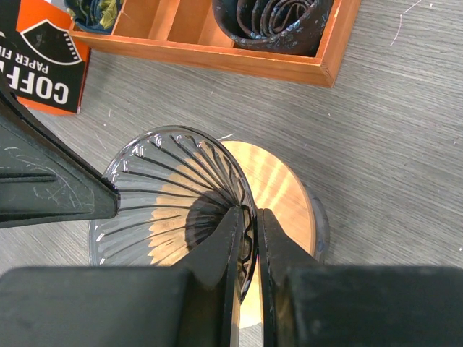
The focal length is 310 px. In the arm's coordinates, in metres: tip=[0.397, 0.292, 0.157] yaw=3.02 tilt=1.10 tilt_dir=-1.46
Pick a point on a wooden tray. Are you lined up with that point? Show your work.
Wooden tray: at (242, 59)
Spot straight below the gripper: (279, 218)
Offset right in the picture ≈ -0.057 m
Offset up in the picture ≈ 0.151 m
Picture right, in the arm's axes = (cos(yaw), sin(yaw)) = (cos(3.02), sin(3.02)) = (-0.993, 0.121)
Picture up, in the arm's axes = (-sin(yaw), cos(yaw)) = (-0.121, -0.993)
Move = offset right * picture right + offset up * picture up = -0.057 * (-0.993, 0.121) + 0.151 * (-0.121, -0.993) = (0.038, -0.157) m
Target = tip + move = (0.397, 0.292) + (0.038, -0.157) = (0.435, 0.135) m
Distance to move = sqrt(0.038^2 + (-0.157)^2) = 0.162 m
Lined up (within 0.02 m)? 0.162 >= 0.02, so no
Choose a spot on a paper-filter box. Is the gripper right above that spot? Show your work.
Paper-filter box: at (31, 61)
Spot straight below the gripper: (279, 218)
Offset right in the picture ≈ -0.337 m
Offset up in the picture ≈ 0.202 m
Picture right, in the arm's axes = (cos(yaw), sin(yaw)) = (cos(3.02), sin(3.02)) = (-0.993, 0.121)
Picture up, in the arm's axes = (-sin(yaw), cos(yaw)) = (-0.121, -0.993)
Move = offset right * picture right + offset up * picture up = -0.337 * (-0.993, 0.121) + 0.202 * (-0.121, -0.993) = (0.310, -0.241) m
Target = tip + move = (0.397, 0.292) + (0.310, -0.241) = (0.707, 0.051) m
Distance to move = sqrt(0.310^2 + (-0.241)^2) = 0.393 m
Lined up (within 0.02 m)? 0.393 >= 0.02, so no
